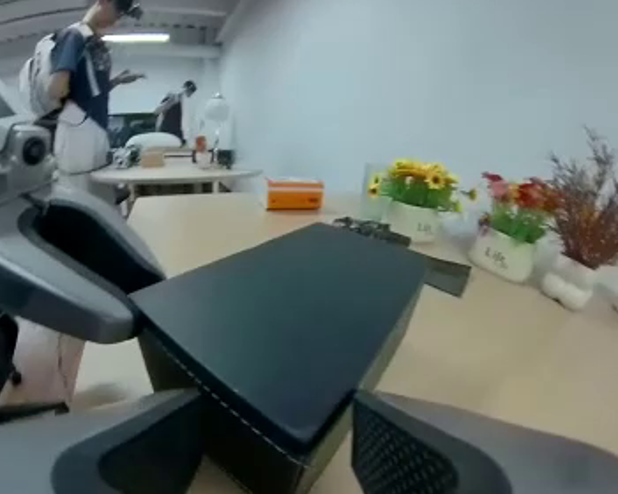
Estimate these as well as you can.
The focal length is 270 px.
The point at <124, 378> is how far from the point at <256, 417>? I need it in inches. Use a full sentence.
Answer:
The distance from the point at <256, 417> to the point at <124, 378> is 7.0 inches.
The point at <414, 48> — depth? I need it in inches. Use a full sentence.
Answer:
The distance from the camera to the point at <414, 48> is 37.7 inches.
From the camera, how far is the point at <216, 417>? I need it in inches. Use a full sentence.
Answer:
Seen from the camera, the point at <216, 417> lies at a depth of 3.6 inches.
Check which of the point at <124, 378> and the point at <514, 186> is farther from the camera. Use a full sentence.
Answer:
Comparing how far the point at <124, 378> and the point at <514, 186> are from the camera, the farther is the point at <514, 186>.
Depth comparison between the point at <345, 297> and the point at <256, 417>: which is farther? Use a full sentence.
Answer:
Of the two, the point at <345, 297> and the point at <256, 417>, the farther is the point at <345, 297>.
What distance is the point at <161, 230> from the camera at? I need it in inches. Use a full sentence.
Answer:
The distance from the camera to the point at <161, 230> is 19.3 inches.
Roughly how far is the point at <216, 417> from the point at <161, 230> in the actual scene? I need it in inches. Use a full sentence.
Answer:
The point at <216, 417> and the point at <161, 230> are 19.2 inches apart.
